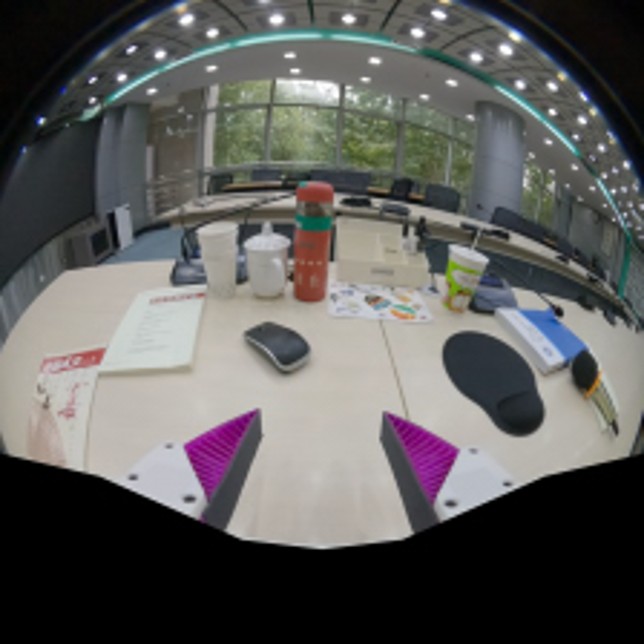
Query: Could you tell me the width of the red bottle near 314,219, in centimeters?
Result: It's about 6.0 centimetres across.
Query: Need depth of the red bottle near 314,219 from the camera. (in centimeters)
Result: Its depth is about 40.0 centimetres.
